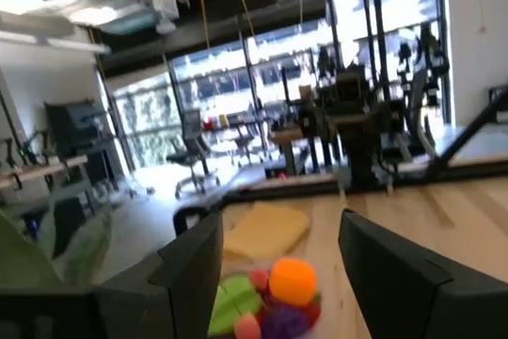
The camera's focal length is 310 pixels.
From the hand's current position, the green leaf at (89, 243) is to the left.
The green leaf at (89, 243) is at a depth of 26 cm.
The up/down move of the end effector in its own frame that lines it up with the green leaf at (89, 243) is 9 cm down.
